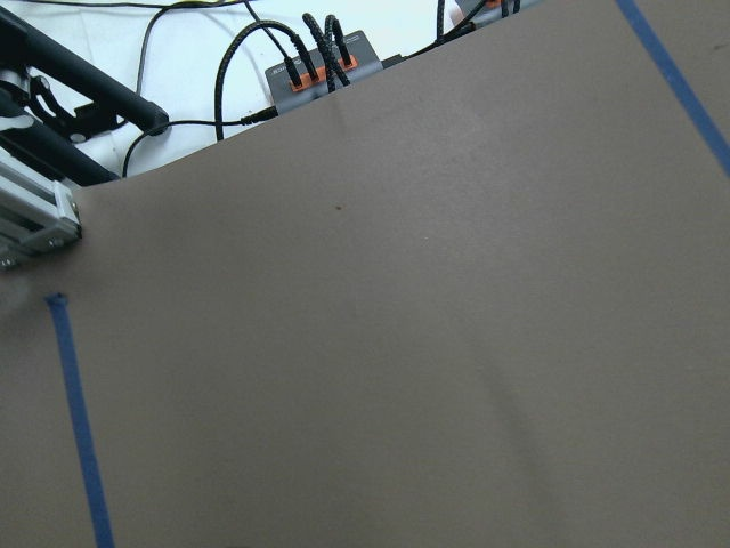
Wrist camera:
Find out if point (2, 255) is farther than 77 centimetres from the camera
no
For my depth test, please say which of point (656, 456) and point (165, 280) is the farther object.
point (165, 280)
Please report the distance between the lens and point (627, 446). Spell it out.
twenty-seven centimetres
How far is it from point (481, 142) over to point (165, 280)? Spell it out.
twenty-one centimetres
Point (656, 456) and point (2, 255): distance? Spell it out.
thirty-nine centimetres
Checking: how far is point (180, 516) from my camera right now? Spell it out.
twenty-eight centimetres
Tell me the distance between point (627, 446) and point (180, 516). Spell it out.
twenty-four centimetres
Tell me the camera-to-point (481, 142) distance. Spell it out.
thirty-two centimetres
